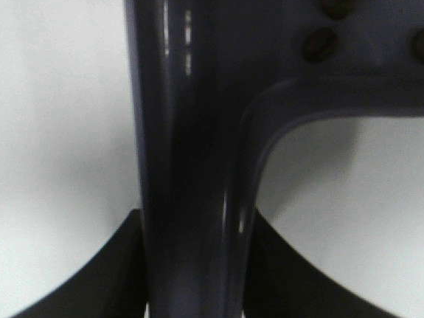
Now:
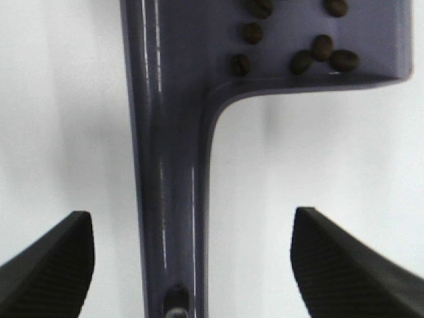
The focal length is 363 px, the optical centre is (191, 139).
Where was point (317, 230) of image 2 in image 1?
on the gripper
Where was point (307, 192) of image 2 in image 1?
out of view
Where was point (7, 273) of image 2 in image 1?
on the gripper
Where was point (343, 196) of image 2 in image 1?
out of view
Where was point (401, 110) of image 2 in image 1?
out of view
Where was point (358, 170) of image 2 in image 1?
out of view
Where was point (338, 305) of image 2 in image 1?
on the gripper
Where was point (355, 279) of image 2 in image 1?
on the gripper
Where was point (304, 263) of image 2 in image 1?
on the gripper
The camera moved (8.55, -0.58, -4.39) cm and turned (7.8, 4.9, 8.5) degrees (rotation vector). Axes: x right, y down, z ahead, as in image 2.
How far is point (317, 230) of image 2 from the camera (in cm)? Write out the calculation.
In image 1: it moves with the camera, so can't triangulate
Depth by eye ~ 10.1 cm
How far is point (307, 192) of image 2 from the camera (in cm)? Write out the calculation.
In image 1: out of view, so can't triangulate
Depth by eye ~ 19.2 cm
